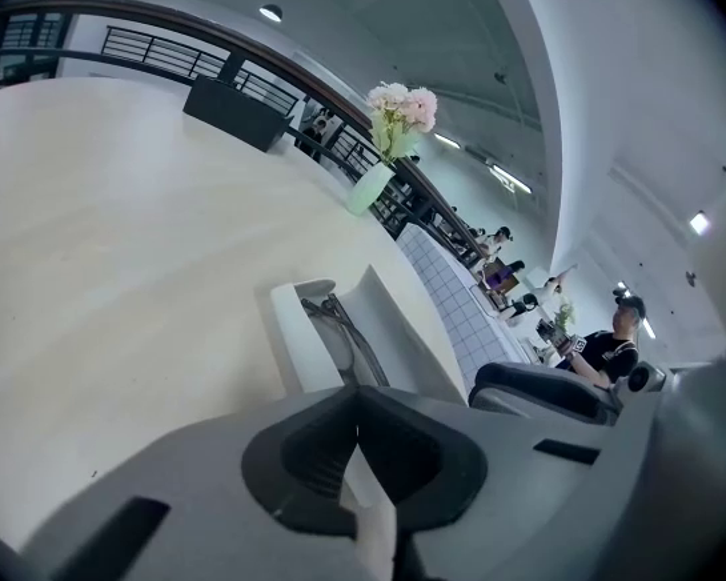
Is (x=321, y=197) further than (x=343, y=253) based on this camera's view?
Yes

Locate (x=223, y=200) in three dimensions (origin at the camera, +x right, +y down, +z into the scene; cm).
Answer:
(-15.0, -9.7, 17.8)

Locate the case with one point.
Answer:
[394, 337]

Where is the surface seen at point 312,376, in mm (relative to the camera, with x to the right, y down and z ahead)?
(-34, 59, 130)

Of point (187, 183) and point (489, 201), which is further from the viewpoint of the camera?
point (489, 201)

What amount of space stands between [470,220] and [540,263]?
2005mm

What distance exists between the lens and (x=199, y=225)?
13.9cm

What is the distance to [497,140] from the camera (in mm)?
3341

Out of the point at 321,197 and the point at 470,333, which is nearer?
the point at 321,197

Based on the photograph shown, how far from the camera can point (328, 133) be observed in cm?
429.2

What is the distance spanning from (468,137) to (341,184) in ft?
18.957

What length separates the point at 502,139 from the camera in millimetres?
3162

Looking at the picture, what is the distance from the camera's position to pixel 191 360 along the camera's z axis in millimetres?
87

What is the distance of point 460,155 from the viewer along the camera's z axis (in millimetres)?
4818

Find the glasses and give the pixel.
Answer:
(344,337)

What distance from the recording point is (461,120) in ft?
12.082

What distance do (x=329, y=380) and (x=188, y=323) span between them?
9.8 centimetres

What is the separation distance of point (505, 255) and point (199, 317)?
222.49 inches

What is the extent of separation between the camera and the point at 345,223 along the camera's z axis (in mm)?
371
